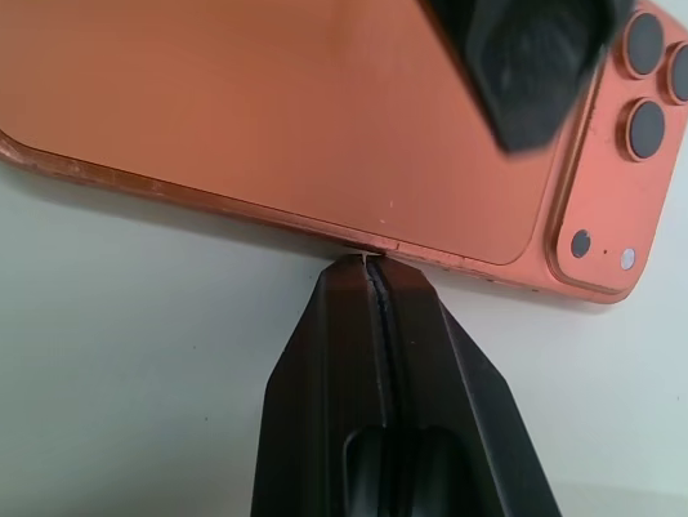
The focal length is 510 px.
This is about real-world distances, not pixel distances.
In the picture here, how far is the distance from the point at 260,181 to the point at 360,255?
0.021m

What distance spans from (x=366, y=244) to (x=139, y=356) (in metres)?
0.046

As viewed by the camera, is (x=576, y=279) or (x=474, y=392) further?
(x=576, y=279)

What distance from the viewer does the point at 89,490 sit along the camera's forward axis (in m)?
0.083

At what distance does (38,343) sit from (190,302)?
0.025m

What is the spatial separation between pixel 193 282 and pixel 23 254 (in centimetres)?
2.7

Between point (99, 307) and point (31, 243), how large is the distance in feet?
0.048

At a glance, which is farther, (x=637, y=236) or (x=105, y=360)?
(x=637, y=236)

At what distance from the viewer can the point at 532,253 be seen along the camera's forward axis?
0.125 meters

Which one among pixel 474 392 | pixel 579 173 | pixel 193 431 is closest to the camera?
pixel 474 392

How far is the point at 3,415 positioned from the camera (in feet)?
0.251

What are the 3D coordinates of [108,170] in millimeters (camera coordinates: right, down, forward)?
(-36, -14, 76)

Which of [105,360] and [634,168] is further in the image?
[634,168]

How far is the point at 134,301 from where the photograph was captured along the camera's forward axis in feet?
0.277

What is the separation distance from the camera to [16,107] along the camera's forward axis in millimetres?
68

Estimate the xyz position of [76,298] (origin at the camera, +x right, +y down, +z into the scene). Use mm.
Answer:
(-43, 6, 80)

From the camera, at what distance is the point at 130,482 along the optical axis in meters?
0.085

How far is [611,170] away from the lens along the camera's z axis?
13.4 cm

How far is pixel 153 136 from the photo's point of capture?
7.7 cm

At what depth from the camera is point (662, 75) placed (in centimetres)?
13.8

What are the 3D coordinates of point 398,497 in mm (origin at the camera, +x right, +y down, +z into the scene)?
(7, 29, 64)

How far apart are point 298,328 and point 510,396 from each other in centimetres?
2.9

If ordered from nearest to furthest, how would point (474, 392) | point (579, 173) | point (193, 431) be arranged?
point (474, 392) < point (193, 431) < point (579, 173)
